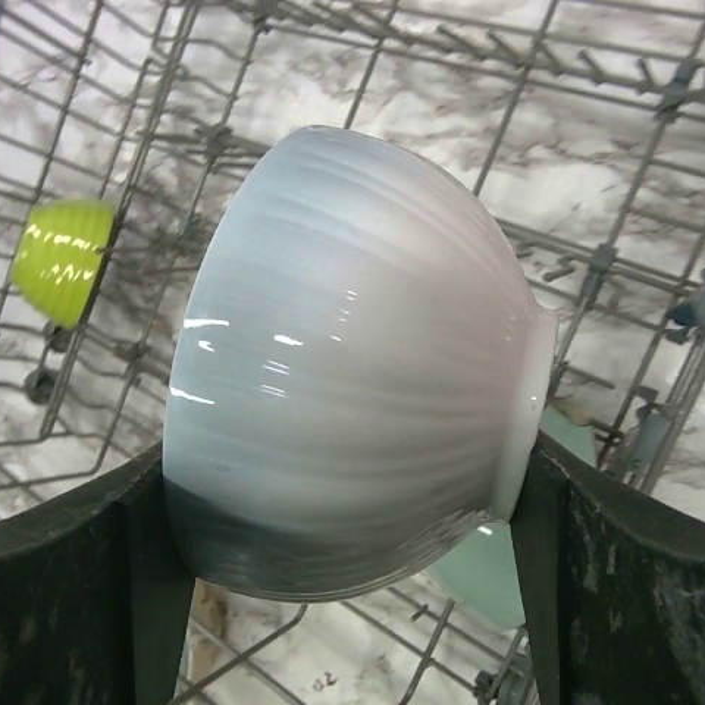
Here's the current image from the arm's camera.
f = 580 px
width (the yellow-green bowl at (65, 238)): 61 mm
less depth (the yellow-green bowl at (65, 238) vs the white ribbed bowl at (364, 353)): the white ribbed bowl
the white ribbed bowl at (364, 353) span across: 71 mm
